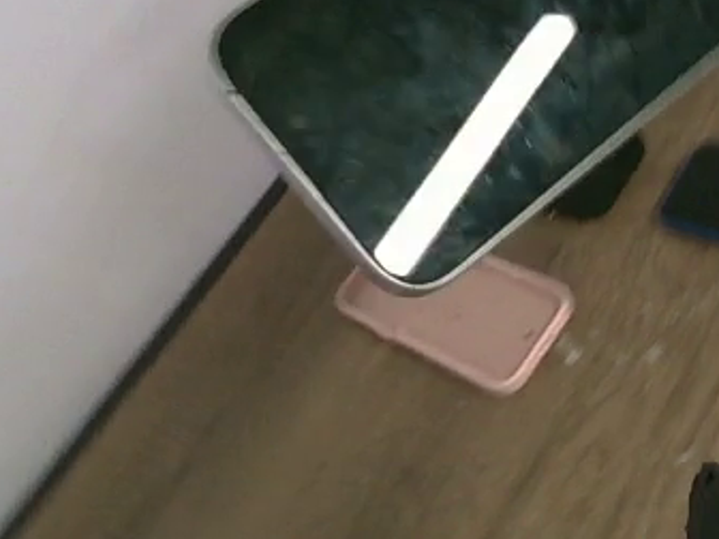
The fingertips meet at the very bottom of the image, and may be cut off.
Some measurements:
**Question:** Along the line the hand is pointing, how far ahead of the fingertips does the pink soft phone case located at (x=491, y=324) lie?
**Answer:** 14.5 in

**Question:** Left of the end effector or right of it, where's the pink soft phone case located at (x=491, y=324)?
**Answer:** right

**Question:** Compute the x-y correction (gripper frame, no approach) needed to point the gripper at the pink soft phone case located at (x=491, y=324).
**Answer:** right: 4.3 in, down: 8.2 in

